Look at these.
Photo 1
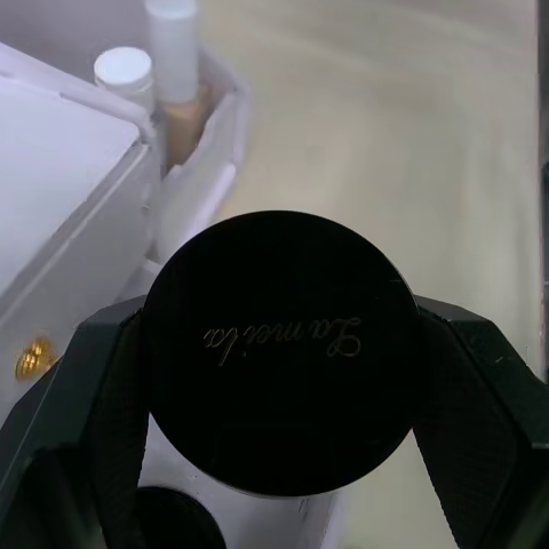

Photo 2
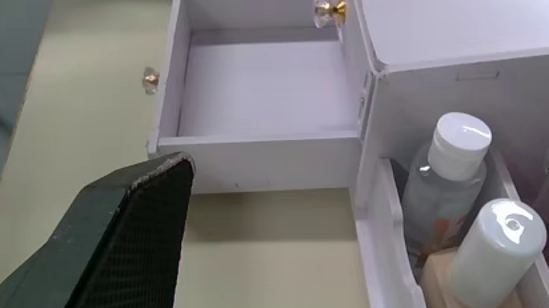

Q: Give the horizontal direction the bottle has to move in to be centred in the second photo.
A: left
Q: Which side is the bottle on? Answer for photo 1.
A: left
